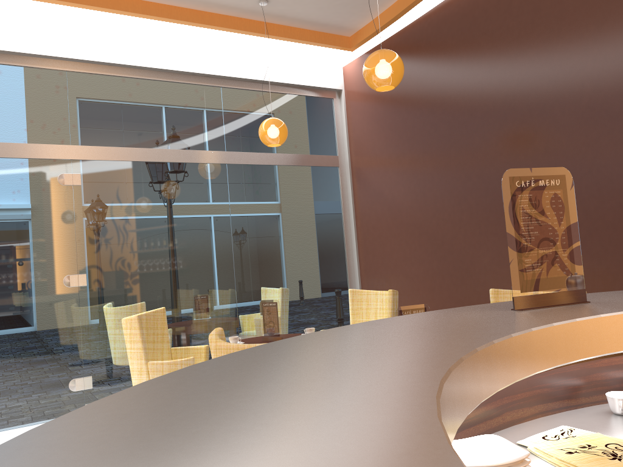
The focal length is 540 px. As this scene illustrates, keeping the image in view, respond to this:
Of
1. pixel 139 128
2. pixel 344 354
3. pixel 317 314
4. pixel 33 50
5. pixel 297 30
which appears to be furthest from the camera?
pixel 317 314

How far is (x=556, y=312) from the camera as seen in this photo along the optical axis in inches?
56.3

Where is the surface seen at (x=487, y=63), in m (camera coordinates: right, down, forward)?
(1.60, -1.55, 4.92)

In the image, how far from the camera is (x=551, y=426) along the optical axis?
1.37 meters

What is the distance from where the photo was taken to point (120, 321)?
545cm

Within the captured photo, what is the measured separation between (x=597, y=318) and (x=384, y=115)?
17.3 feet

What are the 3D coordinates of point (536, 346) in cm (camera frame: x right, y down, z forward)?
(50, 25, 119)

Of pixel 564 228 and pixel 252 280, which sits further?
pixel 252 280

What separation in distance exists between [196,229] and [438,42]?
322 cm

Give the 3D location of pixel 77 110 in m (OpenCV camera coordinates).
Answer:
(-2.35, -1.23, 5.42)

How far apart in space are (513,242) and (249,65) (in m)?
5.34

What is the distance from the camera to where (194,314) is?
19.2ft

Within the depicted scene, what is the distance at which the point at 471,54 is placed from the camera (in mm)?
5091

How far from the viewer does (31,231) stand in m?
5.11

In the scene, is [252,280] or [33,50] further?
[252,280]

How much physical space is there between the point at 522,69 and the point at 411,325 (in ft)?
12.6

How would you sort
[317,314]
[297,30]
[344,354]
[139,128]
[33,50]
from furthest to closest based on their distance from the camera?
1. [317,314]
2. [297,30]
3. [139,128]
4. [33,50]
5. [344,354]

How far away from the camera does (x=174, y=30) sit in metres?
5.75

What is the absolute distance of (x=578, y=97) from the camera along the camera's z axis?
13.3ft

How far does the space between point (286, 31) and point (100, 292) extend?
11.4ft

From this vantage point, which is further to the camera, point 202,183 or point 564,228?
point 202,183

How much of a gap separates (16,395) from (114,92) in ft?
10.2

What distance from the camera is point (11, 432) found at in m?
4.79
